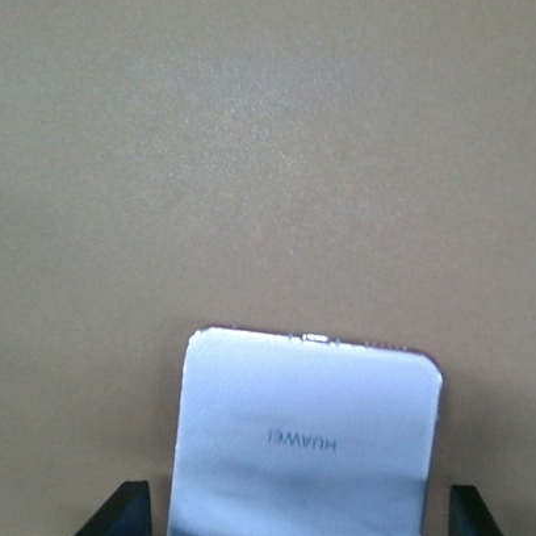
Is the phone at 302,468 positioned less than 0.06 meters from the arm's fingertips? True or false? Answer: true
